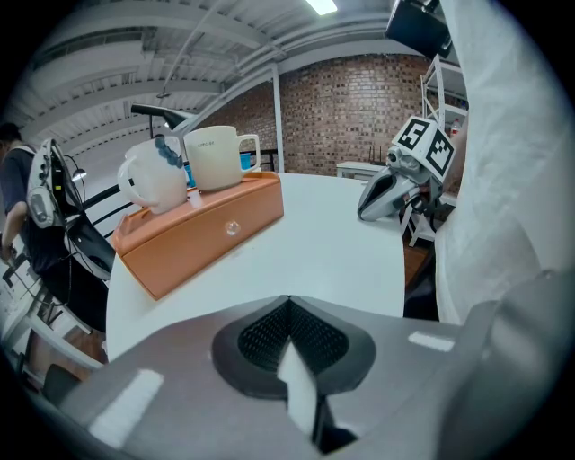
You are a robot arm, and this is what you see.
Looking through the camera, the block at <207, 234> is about 0.15 meters away.
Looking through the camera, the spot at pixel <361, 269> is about 0.14 meters away.
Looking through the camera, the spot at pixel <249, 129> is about 2.55 meters away.
